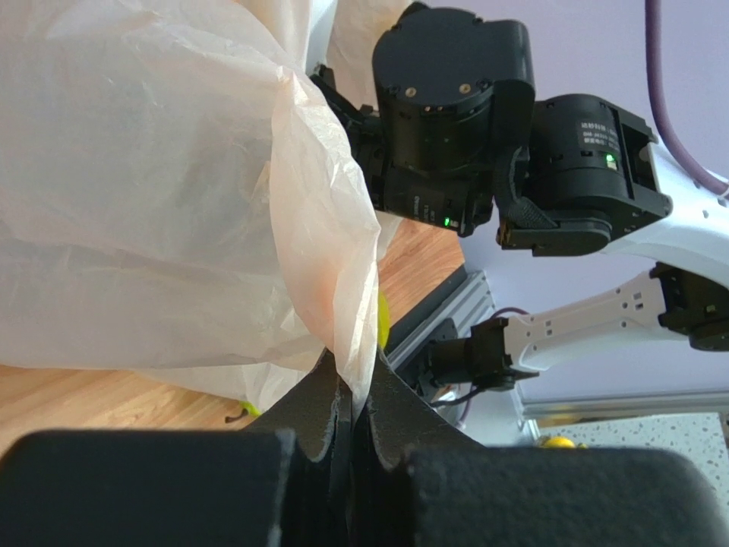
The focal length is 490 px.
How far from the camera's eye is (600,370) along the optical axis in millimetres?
905

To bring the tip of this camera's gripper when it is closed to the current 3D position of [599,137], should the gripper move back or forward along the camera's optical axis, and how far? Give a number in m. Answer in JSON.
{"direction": "forward", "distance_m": 0.112}

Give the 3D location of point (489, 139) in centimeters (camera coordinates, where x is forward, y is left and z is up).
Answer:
(23.0, -5.8, 6.2)

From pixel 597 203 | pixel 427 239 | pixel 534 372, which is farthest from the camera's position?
pixel 427 239

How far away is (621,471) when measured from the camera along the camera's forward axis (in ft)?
0.11

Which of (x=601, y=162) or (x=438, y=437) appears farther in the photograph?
(x=601, y=162)

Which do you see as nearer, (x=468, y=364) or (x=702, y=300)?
(x=702, y=300)

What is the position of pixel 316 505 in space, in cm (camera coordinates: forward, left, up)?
(5.1, 0.5, -2.4)

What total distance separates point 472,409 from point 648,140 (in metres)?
0.59

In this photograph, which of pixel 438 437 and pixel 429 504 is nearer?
pixel 429 504

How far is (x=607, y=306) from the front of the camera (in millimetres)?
496

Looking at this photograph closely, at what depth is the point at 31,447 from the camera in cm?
3.4

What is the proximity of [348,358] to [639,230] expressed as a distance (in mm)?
255

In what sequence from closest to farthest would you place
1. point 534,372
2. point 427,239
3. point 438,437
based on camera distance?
point 438,437, point 534,372, point 427,239

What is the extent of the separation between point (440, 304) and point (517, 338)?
0.23m

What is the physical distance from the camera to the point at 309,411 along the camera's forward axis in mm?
88

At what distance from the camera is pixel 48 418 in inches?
11.91

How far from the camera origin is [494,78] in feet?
0.66

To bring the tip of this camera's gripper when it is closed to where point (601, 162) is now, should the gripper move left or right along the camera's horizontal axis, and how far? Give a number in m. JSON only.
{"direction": "right", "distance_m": 0.125}

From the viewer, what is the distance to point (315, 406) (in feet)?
0.30

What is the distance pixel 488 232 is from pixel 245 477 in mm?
938

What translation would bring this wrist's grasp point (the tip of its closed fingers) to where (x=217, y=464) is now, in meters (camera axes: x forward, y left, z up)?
(-0.116, 0.007, 0.007)

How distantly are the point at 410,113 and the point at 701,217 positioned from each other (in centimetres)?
20.2

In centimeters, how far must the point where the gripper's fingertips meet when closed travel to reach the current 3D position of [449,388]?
62.4

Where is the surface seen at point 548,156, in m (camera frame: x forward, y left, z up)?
(0.264, -0.098, 0.062)

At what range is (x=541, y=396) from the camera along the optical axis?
38.70 inches

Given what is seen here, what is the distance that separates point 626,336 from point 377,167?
0.34m
